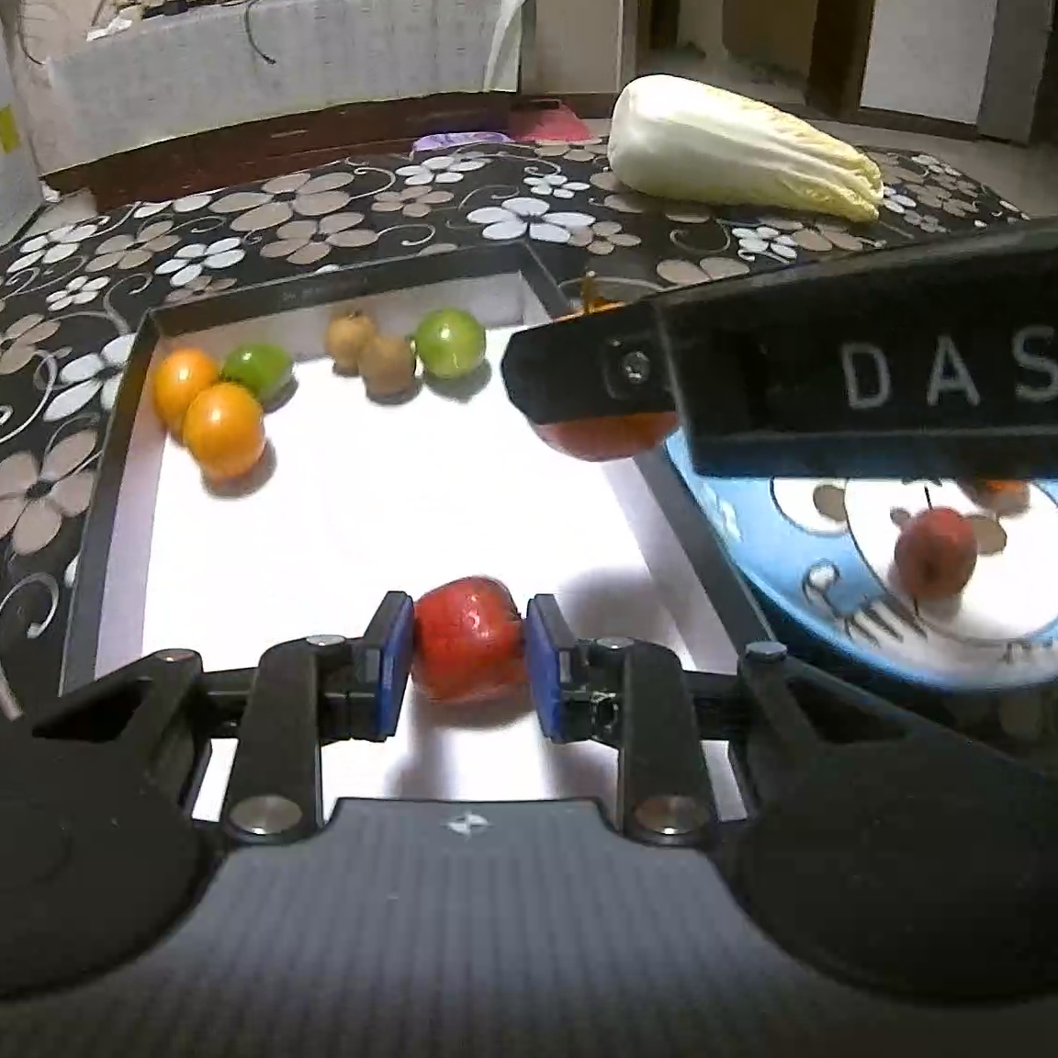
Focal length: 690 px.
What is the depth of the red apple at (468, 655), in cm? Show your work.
Real span ≈ 2.9 cm
Endpoints: (464, 577), (472, 702)
Span in the image = √((472 - 464)² + (702 - 577)²) = 125 px
Distance = focal length × real span / span in the image = 690 × 2.9 / 125 = 16.0 cm
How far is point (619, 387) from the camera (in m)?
0.12
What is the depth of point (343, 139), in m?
1.63
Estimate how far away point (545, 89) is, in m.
2.00
